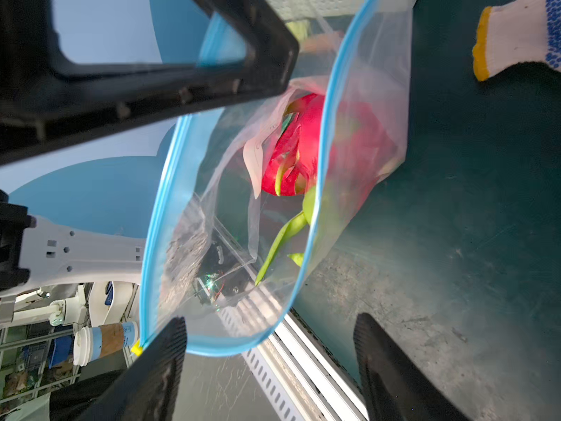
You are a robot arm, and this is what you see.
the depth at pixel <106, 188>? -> approx. 23.3 in
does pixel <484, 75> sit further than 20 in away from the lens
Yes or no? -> no
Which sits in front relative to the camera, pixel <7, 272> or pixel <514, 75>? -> pixel <7, 272>
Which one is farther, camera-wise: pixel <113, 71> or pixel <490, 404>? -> pixel <490, 404>
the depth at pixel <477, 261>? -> approx. 10.0 in
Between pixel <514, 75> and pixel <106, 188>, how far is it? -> approx. 30.8 in
